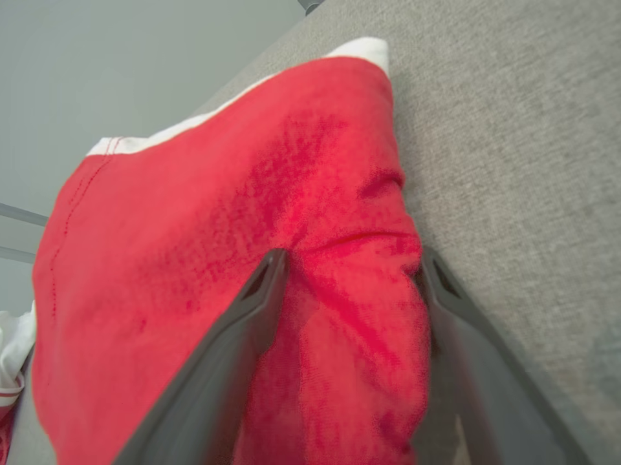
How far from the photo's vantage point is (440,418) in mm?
80

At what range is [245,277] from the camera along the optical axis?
0.11m

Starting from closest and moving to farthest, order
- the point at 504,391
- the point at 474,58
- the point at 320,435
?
the point at 504,391 → the point at 320,435 → the point at 474,58

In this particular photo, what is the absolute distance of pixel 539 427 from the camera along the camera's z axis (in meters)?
0.05

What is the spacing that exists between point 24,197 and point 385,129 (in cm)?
118.9

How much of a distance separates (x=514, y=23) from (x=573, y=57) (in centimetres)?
2.9

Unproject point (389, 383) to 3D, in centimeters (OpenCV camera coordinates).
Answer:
(2.0, 3.9, 7.9)

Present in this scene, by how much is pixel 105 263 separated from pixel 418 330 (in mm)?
113

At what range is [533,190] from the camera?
83 mm

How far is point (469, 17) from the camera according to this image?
120 millimetres

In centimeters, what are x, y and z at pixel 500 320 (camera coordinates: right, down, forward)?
(4.9, 2.3, 7.8)

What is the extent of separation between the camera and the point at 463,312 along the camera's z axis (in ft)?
0.25

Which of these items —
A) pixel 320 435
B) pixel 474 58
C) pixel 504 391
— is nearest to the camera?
pixel 504 391

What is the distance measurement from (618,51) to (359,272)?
0.320 feet

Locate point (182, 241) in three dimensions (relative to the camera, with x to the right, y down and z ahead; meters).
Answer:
(-0.043, 0.003, 0.111)

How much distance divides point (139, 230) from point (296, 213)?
6.1cm

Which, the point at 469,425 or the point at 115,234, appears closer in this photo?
the point at 469,425

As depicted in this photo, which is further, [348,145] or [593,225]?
[348,145]

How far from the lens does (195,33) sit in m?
0.53

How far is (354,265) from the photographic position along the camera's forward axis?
0.09 metres

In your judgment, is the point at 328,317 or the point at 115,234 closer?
the point at 328,317

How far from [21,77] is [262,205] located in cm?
75.7

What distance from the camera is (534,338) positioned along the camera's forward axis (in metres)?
0.07
